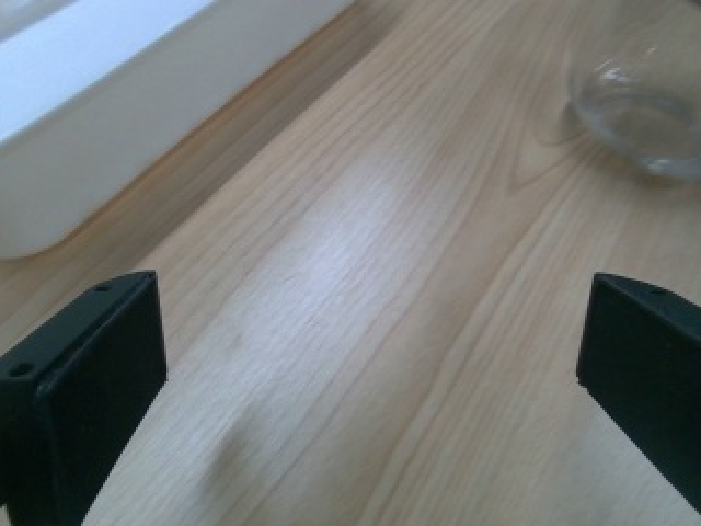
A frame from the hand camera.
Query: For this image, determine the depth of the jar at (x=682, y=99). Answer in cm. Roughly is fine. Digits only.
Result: 21
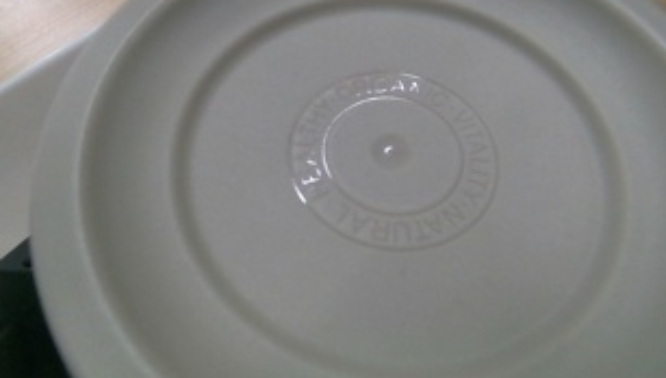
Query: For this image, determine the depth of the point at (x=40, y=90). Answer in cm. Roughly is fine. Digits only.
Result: 14
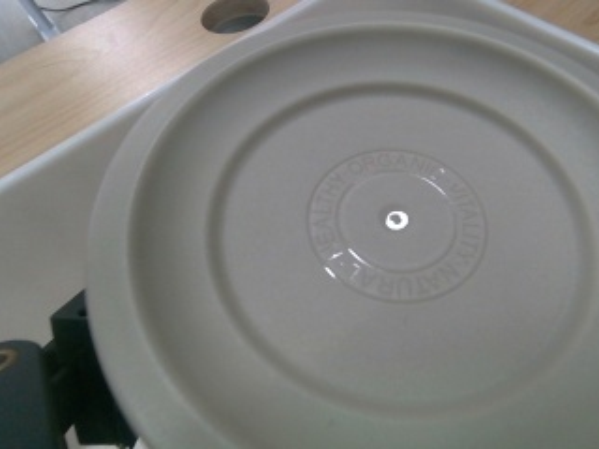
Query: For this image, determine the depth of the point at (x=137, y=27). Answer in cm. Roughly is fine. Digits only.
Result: 30
